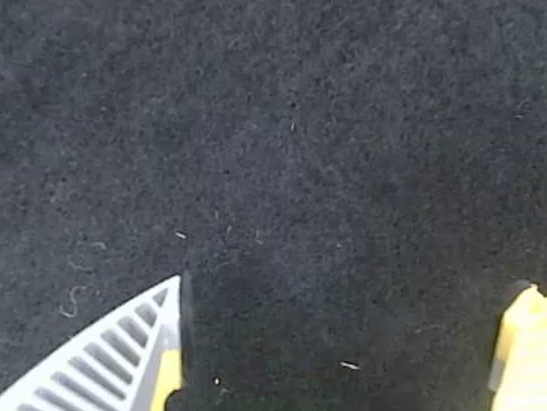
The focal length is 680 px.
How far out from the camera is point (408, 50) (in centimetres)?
16.1

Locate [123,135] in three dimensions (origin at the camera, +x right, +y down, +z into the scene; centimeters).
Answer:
(-3.2, -1.5, 14.4)

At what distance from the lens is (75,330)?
0.465 ft

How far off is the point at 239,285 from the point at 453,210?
0.179ft

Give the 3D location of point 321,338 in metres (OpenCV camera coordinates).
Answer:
(0.011, 0.030, 0.157)

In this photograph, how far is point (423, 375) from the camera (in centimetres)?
16.4

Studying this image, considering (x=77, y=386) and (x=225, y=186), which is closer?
(x=77, y=386)

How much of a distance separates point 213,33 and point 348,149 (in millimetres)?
40

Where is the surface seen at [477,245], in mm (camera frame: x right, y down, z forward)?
(48, 9, 167)

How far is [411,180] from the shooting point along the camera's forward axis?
6.38 inches

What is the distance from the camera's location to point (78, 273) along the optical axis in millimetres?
142

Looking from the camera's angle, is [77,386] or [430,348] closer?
[77,386]

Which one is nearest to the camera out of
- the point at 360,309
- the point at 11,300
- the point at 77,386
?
the point at 77,386

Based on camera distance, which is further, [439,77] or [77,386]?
[439,77]

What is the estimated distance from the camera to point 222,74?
0.490ft

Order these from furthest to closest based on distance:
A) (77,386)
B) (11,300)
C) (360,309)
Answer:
(360,309)
(11,300)
(77,386)

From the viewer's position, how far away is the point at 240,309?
0.151m

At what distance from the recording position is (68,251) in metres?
0.141

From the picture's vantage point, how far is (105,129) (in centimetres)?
14.3

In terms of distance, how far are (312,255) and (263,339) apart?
2.2 centimetres

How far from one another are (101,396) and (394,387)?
0.086 meters

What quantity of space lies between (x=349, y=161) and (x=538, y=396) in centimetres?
6.8

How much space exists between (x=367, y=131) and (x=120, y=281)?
0.065 m
